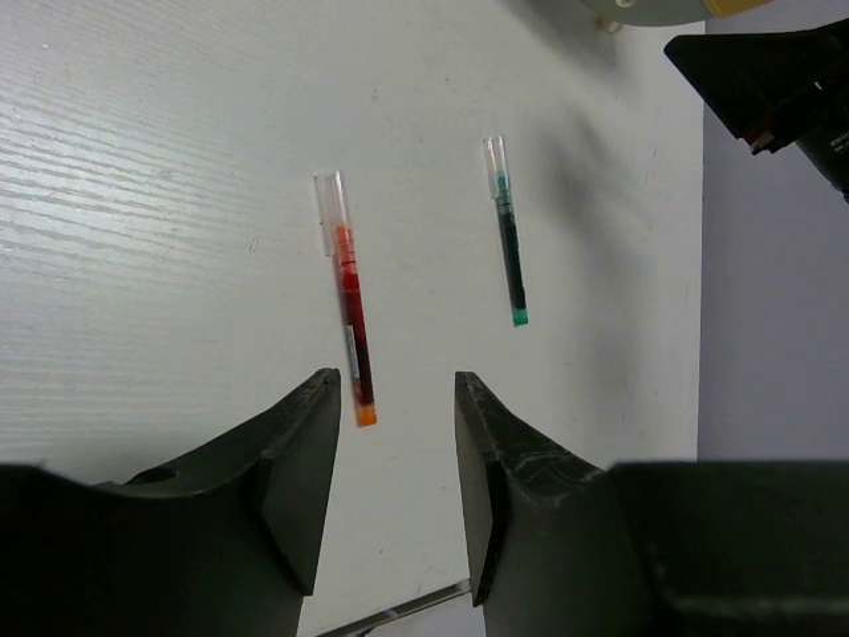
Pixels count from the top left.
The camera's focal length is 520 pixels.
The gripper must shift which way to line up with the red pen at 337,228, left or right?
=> left
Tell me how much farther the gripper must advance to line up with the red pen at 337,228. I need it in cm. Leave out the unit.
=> 13.7
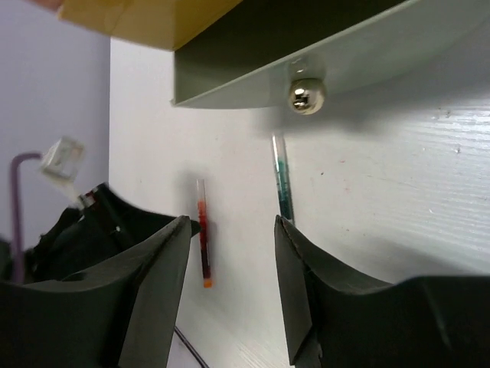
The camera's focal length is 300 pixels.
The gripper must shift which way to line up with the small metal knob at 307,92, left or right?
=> right
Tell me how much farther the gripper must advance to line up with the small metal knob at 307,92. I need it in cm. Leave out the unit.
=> 7.4
